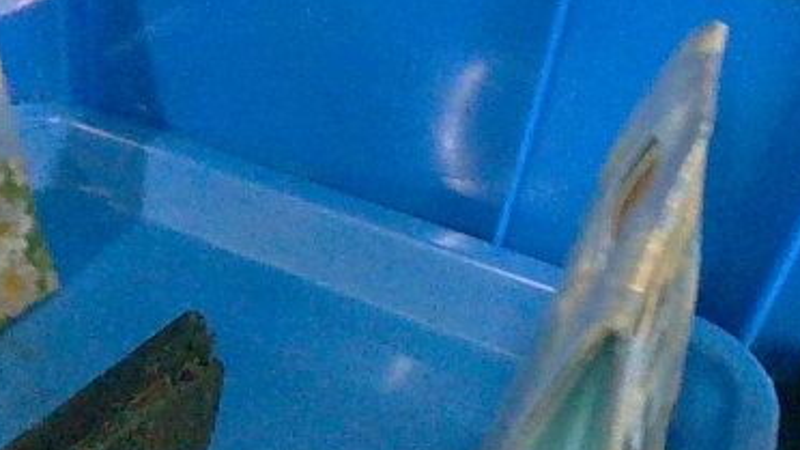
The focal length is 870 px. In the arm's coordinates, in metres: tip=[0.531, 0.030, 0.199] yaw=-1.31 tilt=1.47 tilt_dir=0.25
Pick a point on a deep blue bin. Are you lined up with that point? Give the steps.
Deep blue bin: at (504, 24)
Where the gripper would land if lowered vertically: below the picture
Offset right in the picture ≈ -0.003 m
Offset up in the picture ≈ 0.181 m
Picture right, in the arm's axes = (cos(yaw), sin(yaw)) = (cos(-1.31), sin(-1.31)) = (0.258, -0.966)
Picture up, in the arm's axes = (-sin(yaw), cos(yaw)) = (0.966, 0.258)
Move = offset right * picture right + offset up * picture up = -0.003 * (0.258, -0.966) + 0.181 * (0.966, 0.258) = (0.174, 0.050) m
Target = tip + move = (0.531, 0.030) + (0.174, 0.050) = (0.705, 0.080) m
Distance to move = sqrt(0.174^2 + 0.050^2) = 0.181 m
Lined up (within 0.02 m)? 0.181 >= 0.02, so no
